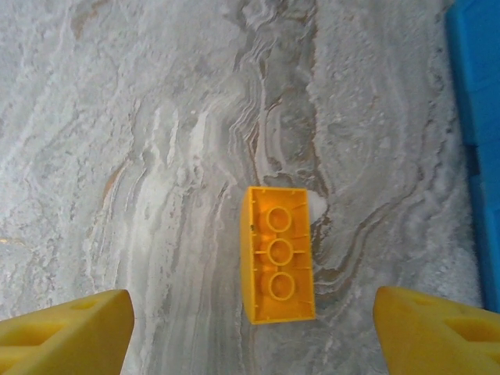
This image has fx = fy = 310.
Is the yellow lego at [276, 269] less than 4 centimeters from where the fingers end? Reply YES or NO.
Answer:
NO
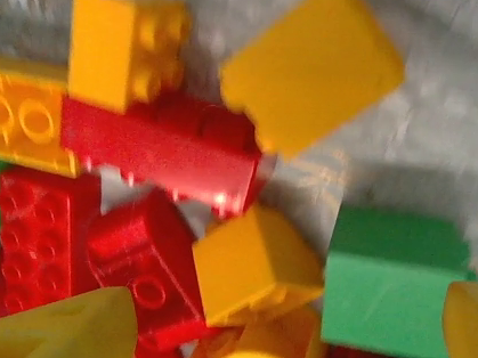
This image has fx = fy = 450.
Is the larger green brick at [394, 262] less than 7 centimeters from where the fingers end? Reply YES or NO.
Answer:
YES
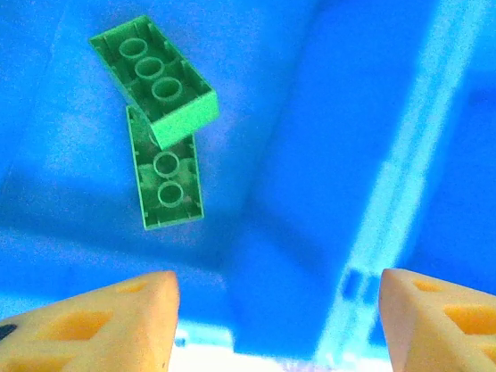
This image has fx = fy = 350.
Is the green lego at [160, 82] less than 20 centimeters from where the fingers end? Reply YES or NO.
Answer:
YES
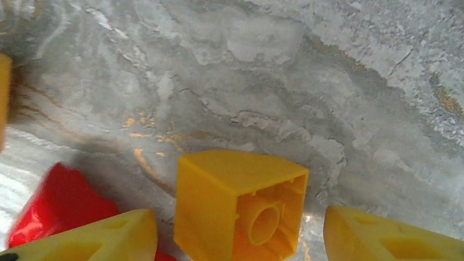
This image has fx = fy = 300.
Is the yellow lego at [222, 215] less than 3 centimeters from where the fingers end? Reply YES or NO.
Answer:
YES
